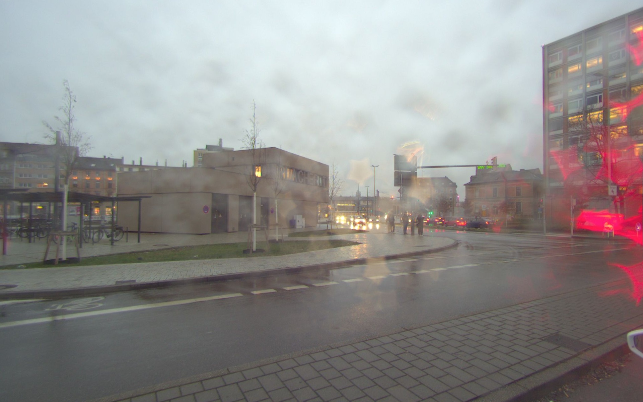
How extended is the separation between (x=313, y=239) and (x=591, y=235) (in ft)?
70.2

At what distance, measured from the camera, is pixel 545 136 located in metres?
72.7

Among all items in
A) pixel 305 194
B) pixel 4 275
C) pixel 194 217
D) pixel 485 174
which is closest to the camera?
pixel 4 275

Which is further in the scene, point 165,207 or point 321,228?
point 321,228

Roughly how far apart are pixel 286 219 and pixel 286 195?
93.3 inches

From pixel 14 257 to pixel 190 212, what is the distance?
11362mm

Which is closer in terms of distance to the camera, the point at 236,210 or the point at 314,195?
the point at 236,210

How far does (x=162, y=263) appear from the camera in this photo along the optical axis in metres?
9.58

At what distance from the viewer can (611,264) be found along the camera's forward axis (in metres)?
23.8

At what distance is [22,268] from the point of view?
897cm

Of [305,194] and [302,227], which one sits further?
[305,194]

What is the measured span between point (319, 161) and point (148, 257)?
98.5 ft

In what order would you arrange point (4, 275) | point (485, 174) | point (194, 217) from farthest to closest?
point (485, 174)
point (194, 217)
point (4, 275)

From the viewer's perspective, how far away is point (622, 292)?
2312cm

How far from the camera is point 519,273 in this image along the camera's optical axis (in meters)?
7.66

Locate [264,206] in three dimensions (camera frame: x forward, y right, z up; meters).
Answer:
(30.67, -5.53, -0.26)

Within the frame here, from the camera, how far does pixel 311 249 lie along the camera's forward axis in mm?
12977

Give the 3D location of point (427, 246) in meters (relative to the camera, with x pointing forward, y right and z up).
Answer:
(13.52, 4.24, -1.70)

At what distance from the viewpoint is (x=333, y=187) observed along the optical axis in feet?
86.9

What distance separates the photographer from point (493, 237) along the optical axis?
189 ft

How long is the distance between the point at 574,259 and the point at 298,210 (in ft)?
80.3

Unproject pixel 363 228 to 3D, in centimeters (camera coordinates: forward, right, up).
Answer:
(2921, 353, -213)

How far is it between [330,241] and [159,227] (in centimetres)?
1455
